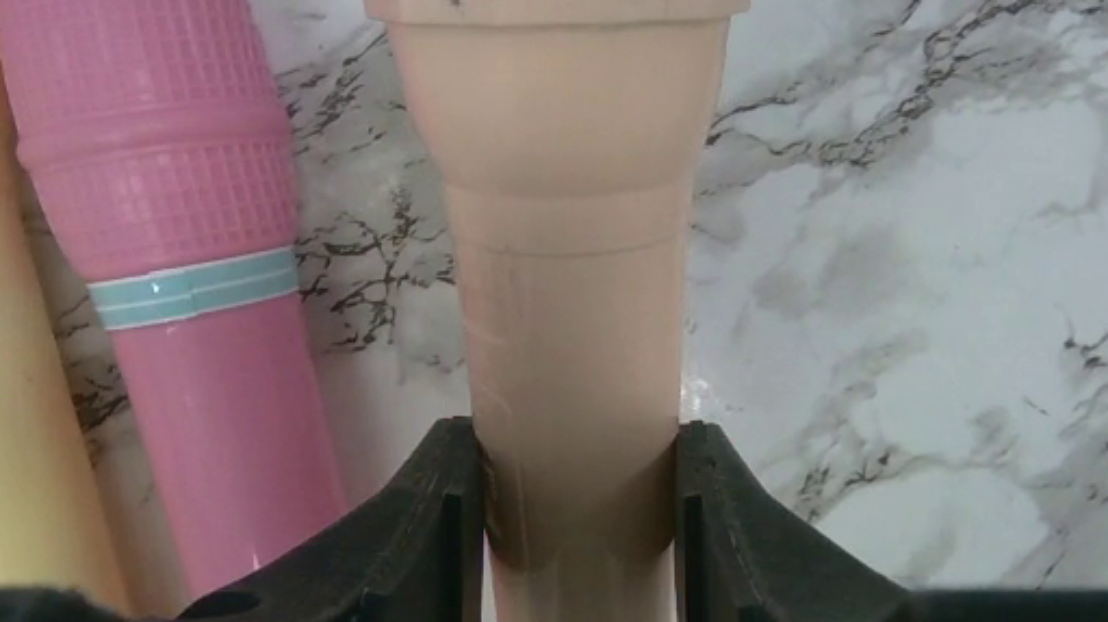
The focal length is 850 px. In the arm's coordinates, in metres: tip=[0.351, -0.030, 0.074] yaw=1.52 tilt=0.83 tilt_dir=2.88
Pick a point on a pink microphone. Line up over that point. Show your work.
Pink microphone: pixel (152, 122)
Where the gripper would land: (589, 446)
Offset right in the image ≈ -0.072 m
Offset up in the image ≈ 0.056 m
Image right, in the arm's axes = (cos(yaw), sin(yaw)) = (cos(1.52), sin(1.52)) = (0.051, 0.999)
Image up, in the arm's axes = (-sin(yaw), cos(yaw)) = (-0.999, 0.051)
Move = offset right * image right + offset up * image up = -0.072 * (0.051, 0.999) + 0.056 * (-0.999, 0.051) = (-0.060, -0.069) m
New position = tip + move = (0.351, -0.030) + (-0.060, -0.069) = (0.291, -0.099) m
Length of the move = sqrt((-0.060)^2 + (-0.069)^2) = 0.091 m
Lined up already (within 0.02 m)? 0.091 >= 0.02, so no
